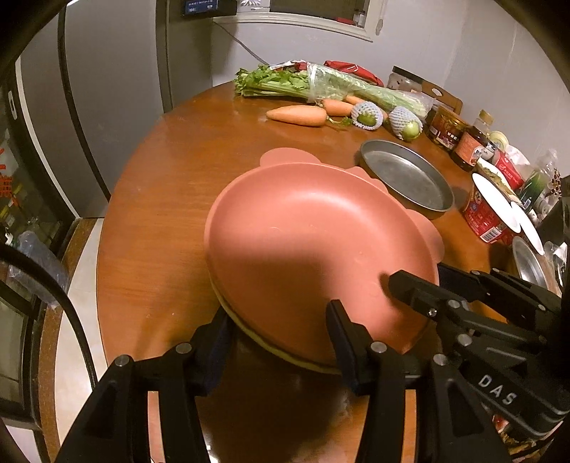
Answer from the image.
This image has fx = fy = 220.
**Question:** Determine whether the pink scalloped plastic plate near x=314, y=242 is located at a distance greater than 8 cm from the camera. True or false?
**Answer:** True.

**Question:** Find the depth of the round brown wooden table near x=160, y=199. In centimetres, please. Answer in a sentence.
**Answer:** Measured from the camera, the round brown wooden table near x=160, y=199 is 17.8 cm away.

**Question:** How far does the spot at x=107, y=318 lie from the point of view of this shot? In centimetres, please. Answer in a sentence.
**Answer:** Relative to the camera, the spot at x=107, y=318 sits at a depth of 11.2 cm.

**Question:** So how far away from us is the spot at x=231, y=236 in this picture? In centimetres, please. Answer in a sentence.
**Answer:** The spot at x=231, y=236 appears at a camera distance of 13.3 cm.

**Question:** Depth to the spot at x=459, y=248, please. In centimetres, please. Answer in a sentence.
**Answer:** The depth of the spot at x=459, y=248 is 19.2 cm.

